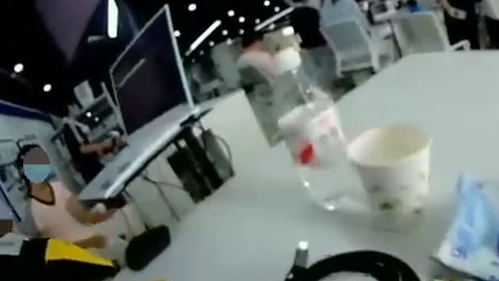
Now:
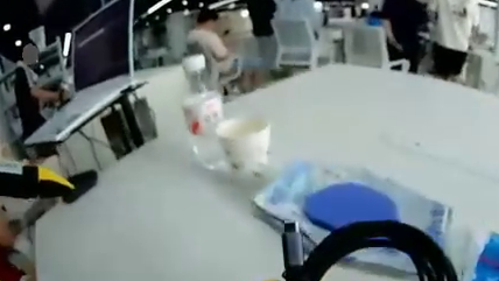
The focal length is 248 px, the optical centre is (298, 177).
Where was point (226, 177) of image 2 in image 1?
[364, 220]
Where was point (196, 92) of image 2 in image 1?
[298, 104]
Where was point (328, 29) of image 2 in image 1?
[376, 27]
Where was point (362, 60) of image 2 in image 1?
[422, 50]
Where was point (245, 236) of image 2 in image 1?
out of view
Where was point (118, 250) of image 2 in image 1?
out of view
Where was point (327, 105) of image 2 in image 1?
[438, 100]
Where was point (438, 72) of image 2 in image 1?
[498, 47]
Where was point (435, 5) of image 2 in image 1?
out of view
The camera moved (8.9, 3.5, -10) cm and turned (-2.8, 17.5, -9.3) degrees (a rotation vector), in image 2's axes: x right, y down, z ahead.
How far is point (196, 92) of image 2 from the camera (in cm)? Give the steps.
Match in image 1: (298, 104)
Lens distortion: too large to triangulate
Depth ≈ 30.6 cm
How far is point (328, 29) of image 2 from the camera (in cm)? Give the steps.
Match in image 1: (376, 27)
Lens distortion: too large to triangulate
Depth ≈ 284.2 cm
